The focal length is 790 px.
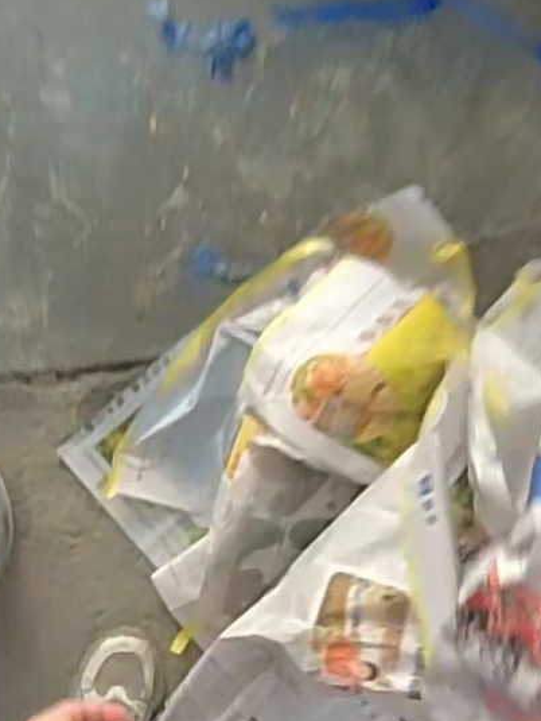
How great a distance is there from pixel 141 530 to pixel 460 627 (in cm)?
55.2

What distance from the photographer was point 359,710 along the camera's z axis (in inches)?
38.78

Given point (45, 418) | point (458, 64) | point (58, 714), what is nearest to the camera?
point (58, 714)

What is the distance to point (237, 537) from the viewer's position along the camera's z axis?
874 mm

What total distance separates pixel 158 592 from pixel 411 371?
1.393 feet

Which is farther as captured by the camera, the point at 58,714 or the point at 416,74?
the point at 416,74

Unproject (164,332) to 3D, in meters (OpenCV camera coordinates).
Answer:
(-0.132, -0.033, 0.970)

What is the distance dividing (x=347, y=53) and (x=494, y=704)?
0.79 metres

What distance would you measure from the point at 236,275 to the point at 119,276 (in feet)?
0.47

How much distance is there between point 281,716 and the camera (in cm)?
97.3

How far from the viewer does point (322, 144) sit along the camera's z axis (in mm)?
978

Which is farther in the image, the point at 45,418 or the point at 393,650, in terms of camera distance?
the point at 45,418

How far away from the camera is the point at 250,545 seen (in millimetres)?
876

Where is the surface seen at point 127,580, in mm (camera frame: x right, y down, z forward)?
(-183, 280, 966)

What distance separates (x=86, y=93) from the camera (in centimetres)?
97.2

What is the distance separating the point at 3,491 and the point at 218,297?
353mm

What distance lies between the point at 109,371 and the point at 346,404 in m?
0.33

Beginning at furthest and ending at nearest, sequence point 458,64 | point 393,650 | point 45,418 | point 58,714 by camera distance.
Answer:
point 458,64 → point 45,418 → point 393,650 → point 58,714

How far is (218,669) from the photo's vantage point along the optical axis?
2.563 feet

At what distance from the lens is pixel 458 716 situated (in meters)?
0.51

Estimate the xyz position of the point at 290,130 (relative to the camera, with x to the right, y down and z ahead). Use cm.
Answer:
(2.1, -27.6, 98.9)

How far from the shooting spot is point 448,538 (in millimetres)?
644

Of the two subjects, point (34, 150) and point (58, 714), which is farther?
point (34, 150)
